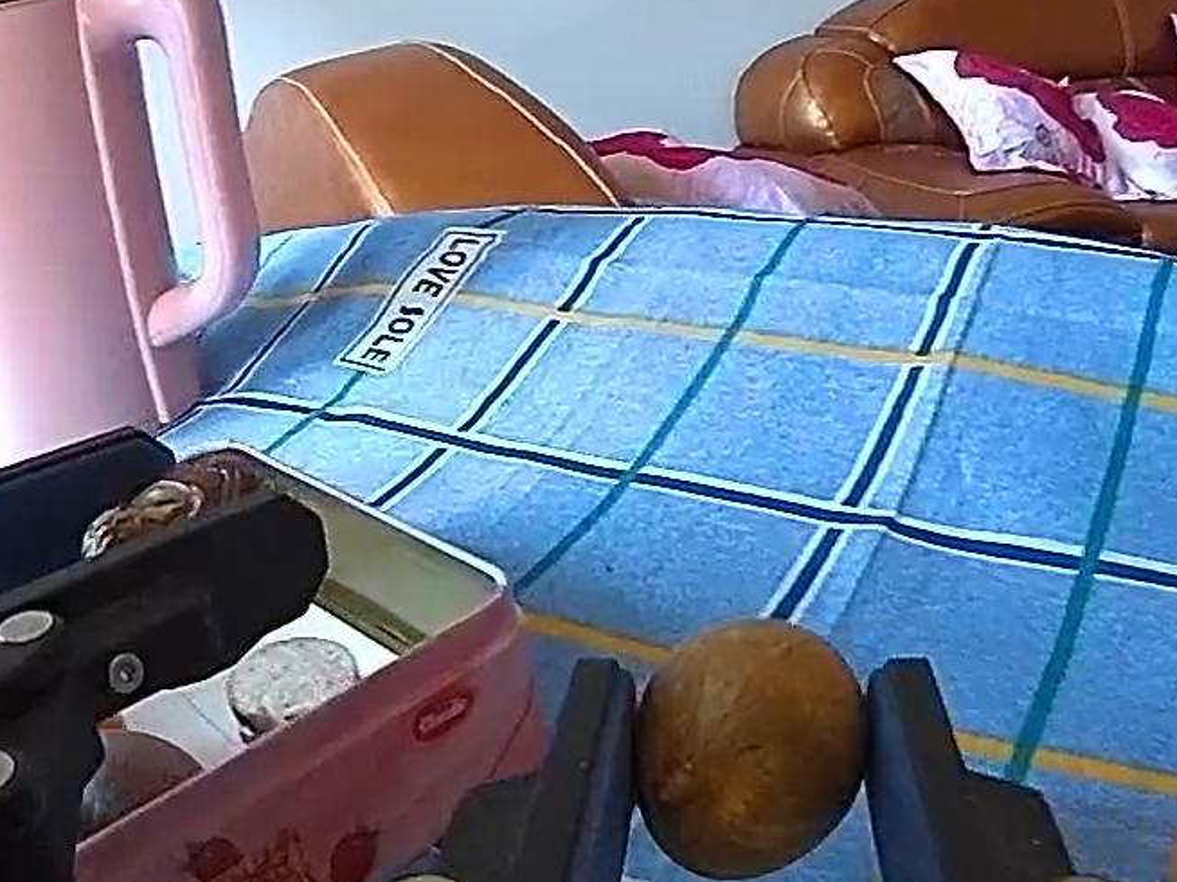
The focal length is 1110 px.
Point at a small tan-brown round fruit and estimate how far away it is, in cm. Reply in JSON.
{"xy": [751, 722], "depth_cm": 11.0}
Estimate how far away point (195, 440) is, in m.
0.442
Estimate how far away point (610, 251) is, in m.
0.484
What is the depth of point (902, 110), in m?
2.405
